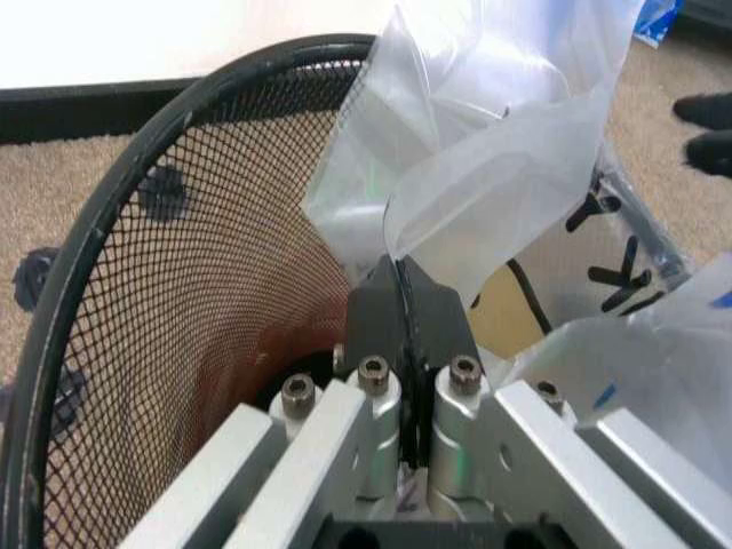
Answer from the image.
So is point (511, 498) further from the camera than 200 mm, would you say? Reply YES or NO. NO
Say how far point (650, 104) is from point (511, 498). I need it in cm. Roughly 84.4 cm.
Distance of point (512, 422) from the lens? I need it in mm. Somewhere near 70 mm.
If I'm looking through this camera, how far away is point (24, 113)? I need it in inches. Roughly 15.0 in from the viewpoint.
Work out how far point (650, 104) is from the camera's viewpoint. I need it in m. The depth is 0.690 m.
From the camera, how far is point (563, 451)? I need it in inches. Depth: 2.5 in.
